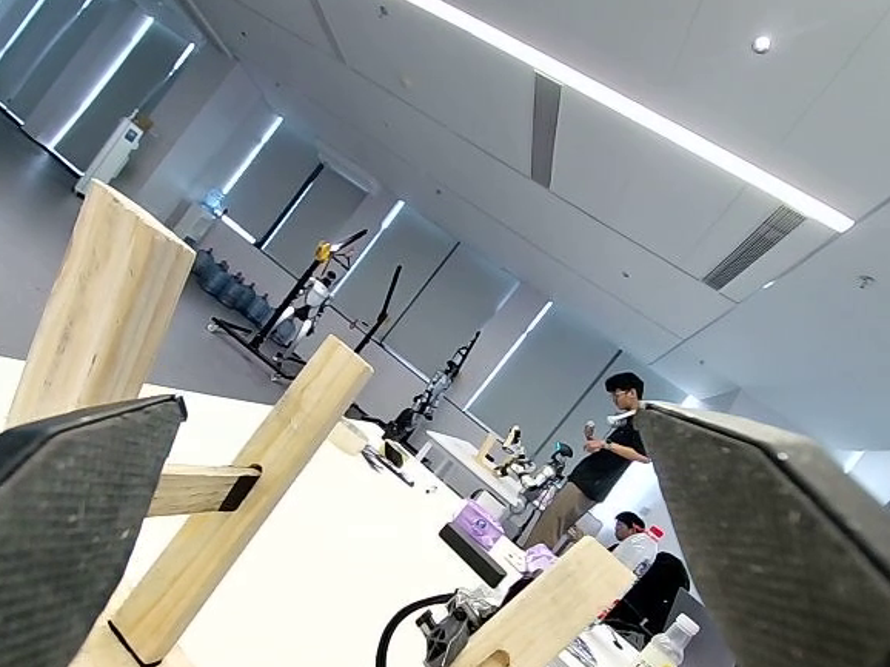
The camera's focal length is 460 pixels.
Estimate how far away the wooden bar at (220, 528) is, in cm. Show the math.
Physical span: about 21.9 cm
Edge pixels: (129, 649), (353, 355)
Apparent span = sqrt((353 - 129)^2 + (649 - 355)^2) = 370 px
Distance = focal length * physical span / apparent span = 460 * 21.9 / 370 = 27.2 cm
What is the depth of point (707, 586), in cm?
7.3
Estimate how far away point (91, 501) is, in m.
0.068
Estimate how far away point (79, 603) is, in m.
0.065
